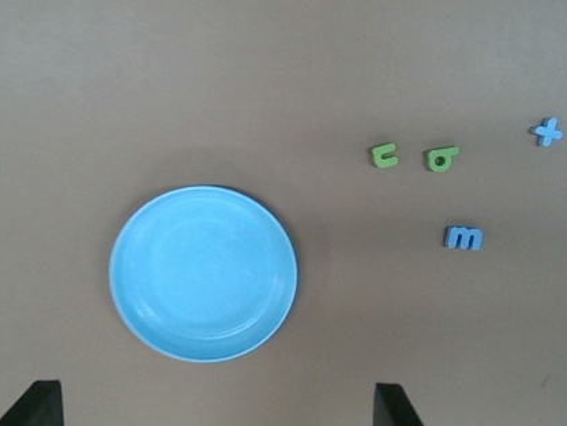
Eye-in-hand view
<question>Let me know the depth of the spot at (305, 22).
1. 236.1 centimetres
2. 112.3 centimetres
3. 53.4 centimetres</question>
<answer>3</answer>
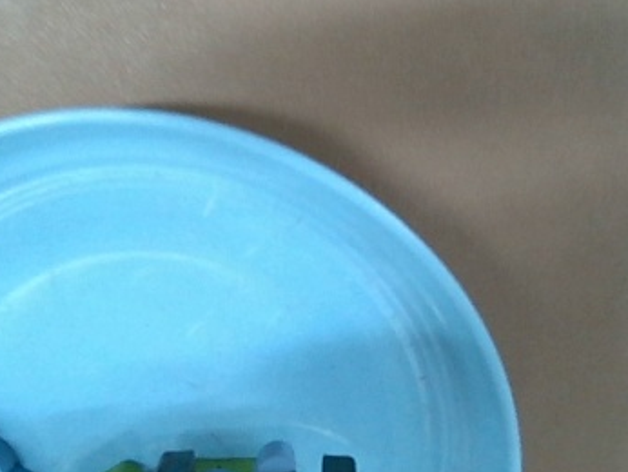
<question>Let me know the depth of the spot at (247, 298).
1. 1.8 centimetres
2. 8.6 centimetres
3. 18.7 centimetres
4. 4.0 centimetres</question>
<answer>3</answer>
